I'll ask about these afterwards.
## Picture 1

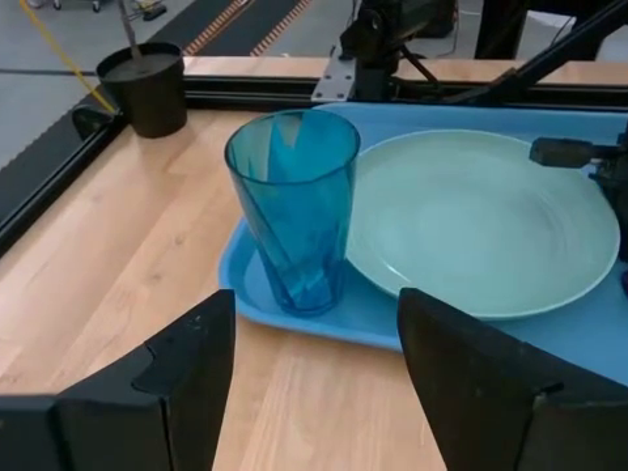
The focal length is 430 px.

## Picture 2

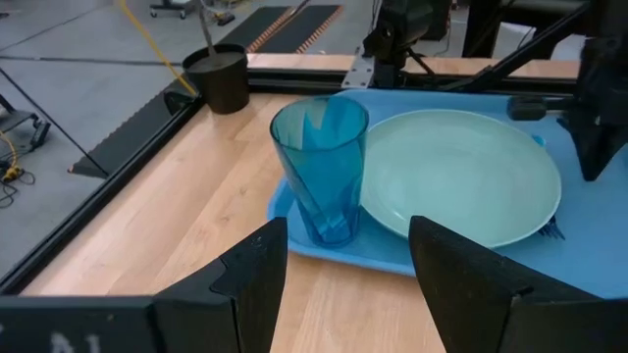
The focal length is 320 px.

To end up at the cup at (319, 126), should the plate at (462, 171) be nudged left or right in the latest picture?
left
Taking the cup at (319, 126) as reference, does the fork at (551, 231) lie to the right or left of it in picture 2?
right
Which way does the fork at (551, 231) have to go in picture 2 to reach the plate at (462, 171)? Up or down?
up
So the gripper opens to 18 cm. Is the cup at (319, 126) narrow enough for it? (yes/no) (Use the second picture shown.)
yes
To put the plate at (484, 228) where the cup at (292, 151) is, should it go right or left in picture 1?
left
